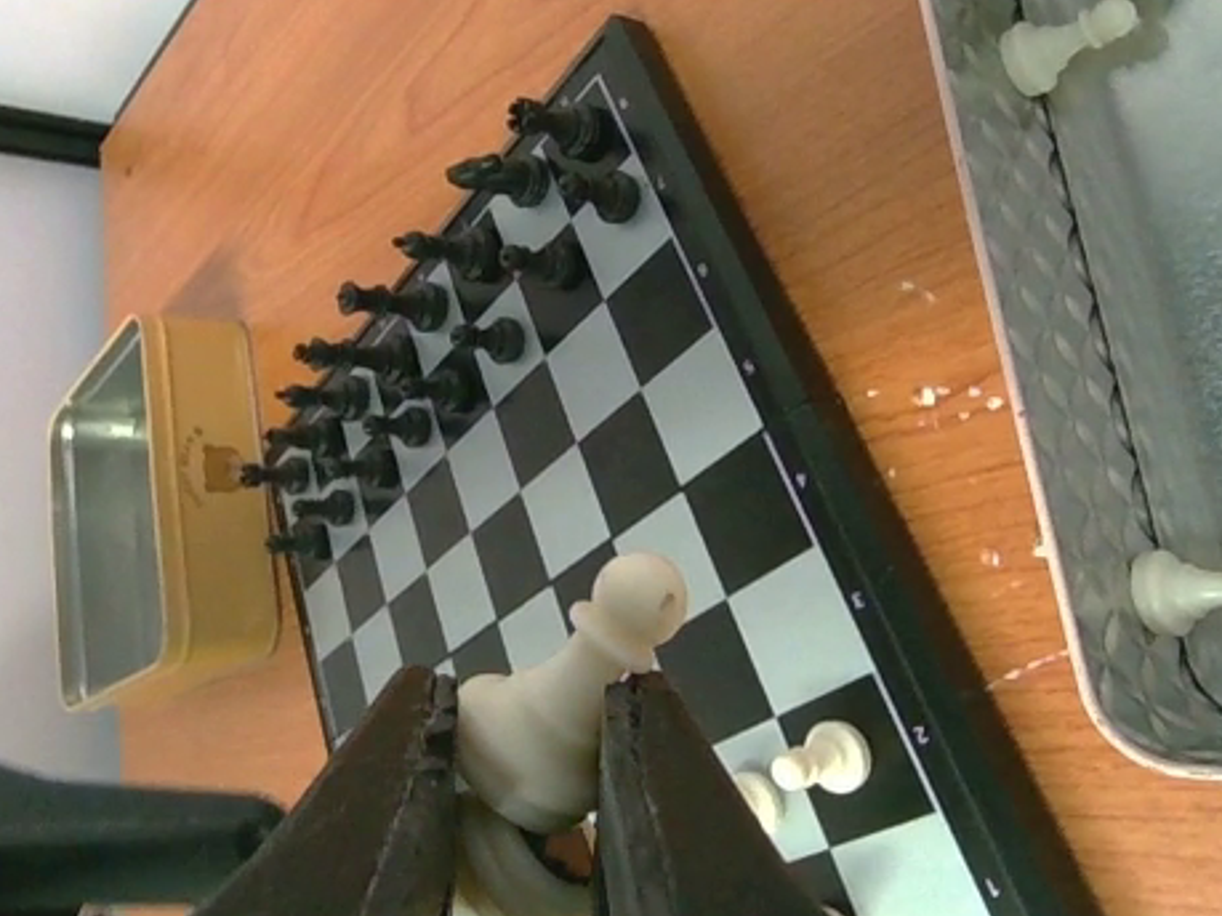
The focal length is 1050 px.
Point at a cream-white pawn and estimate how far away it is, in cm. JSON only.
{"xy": [834, 762], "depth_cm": 23.4}
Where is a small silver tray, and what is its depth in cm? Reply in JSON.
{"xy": [1172, 217], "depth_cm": 20.5}
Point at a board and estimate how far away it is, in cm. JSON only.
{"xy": [669, 419], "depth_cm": 29.2}
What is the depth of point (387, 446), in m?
0.411
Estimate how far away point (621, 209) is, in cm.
30.7
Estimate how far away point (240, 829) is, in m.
0.104
